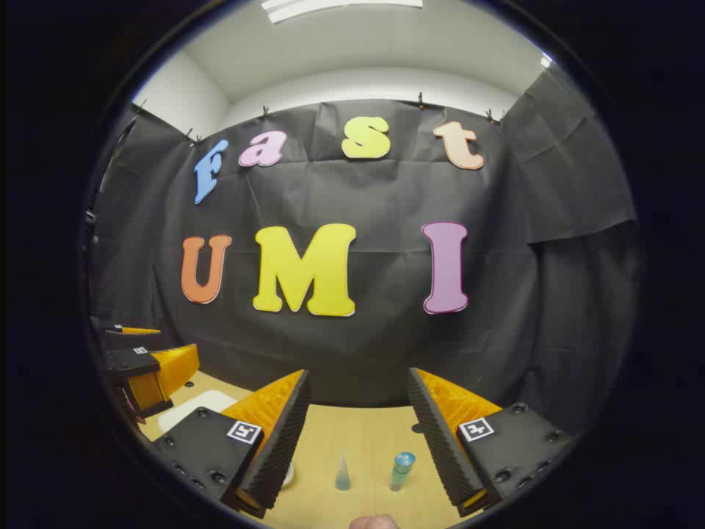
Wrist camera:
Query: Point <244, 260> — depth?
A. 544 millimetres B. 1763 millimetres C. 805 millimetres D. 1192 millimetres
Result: C
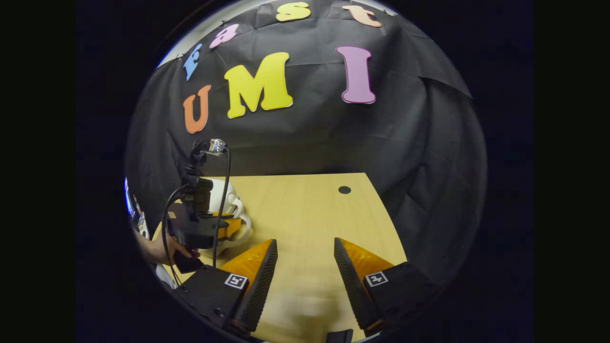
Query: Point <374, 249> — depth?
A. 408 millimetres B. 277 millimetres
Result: A
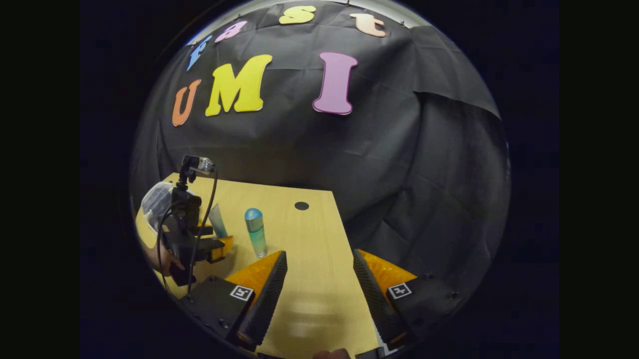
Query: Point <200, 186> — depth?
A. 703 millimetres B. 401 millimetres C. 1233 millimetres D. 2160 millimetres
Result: A
